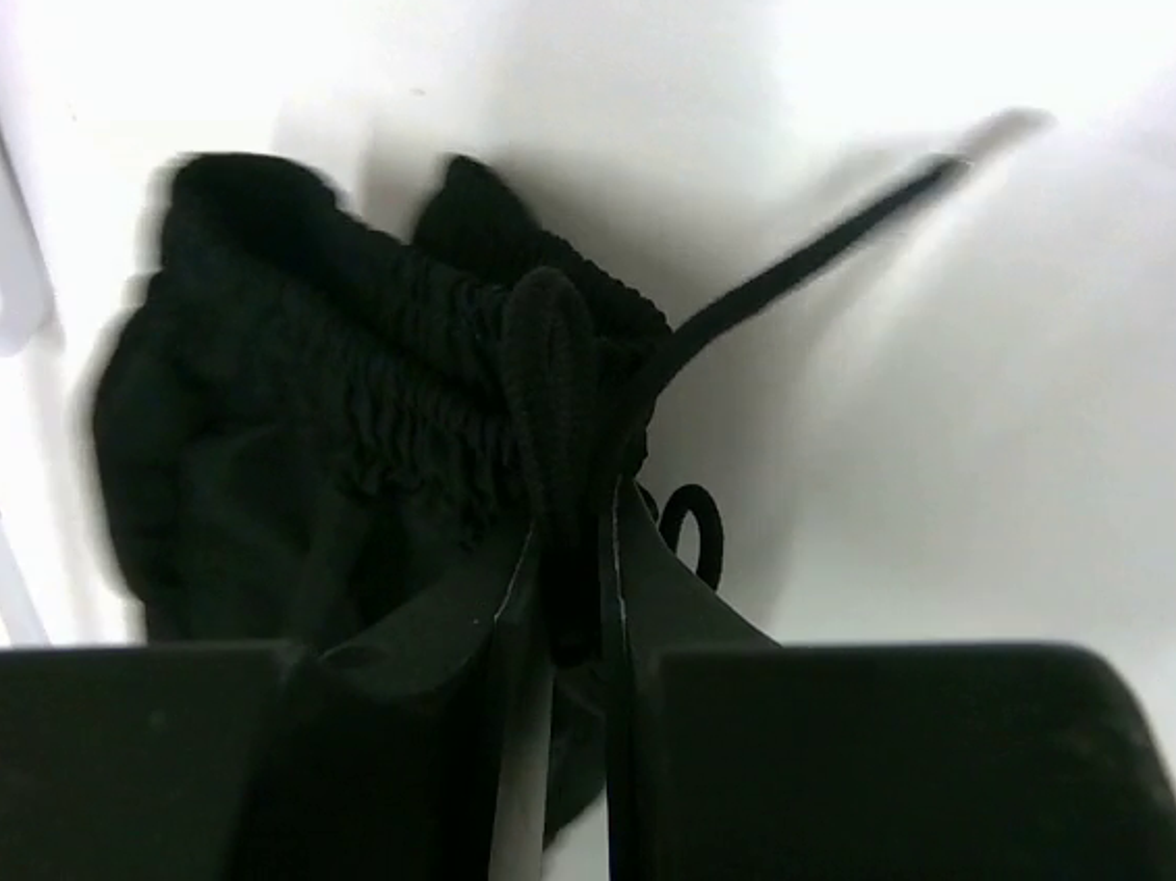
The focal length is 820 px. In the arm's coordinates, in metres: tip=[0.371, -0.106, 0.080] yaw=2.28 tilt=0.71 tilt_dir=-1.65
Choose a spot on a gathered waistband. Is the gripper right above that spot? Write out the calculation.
Gathered waistband: pixel (383, 406)
Where the gripper would land: (719, 387)
Offset right in the picture: about -0.052 m
Offset up in the picture: about 0.005 m (as if seen from straight overhead; perspective puts the point's pixel below the landing spot)
Picture right, in the arm's axes = (cos(yaw), sin(yaw)) = (cos(2.28), sin(2.28)) = (-0.651, 0.759)
Picture up, in the arm's axes = (-sin(yaw), cos(yaw)) = (-0.759, -0.651)
Move = offset right * picture right + offset up * picture up = -0.052 * (-0.651, 0.759) + 0.005 * (-0.759, -0.651) = (0.030, -0.043) m
Goal = tip + move = (0.371, -0.106) + (0.030, -0.043) = (0.401, -0.149) m
Length of the move = sqrt(0.030^2 + (-0.043)^2) = 0.052 m
Lined up (within 0.02 m)? 0.052 >= 0.02, so no
